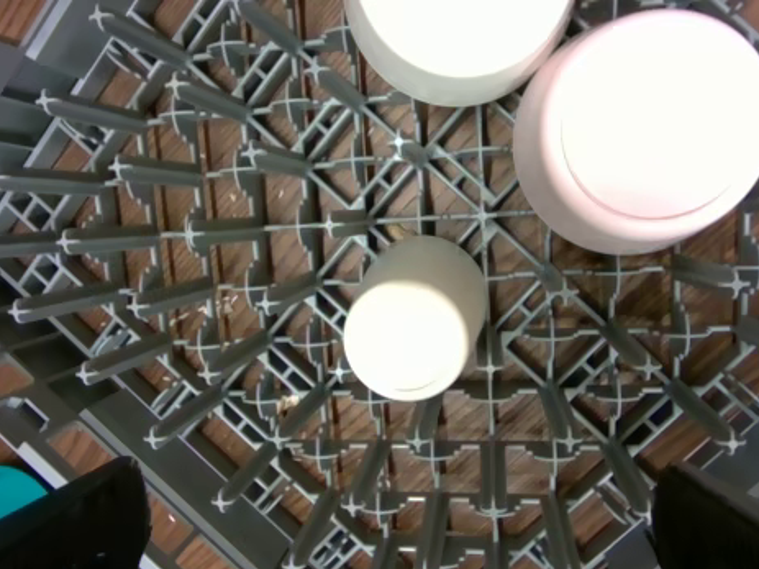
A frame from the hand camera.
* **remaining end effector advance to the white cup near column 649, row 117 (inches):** 6.5
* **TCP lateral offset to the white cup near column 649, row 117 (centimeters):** 10.6 to the right
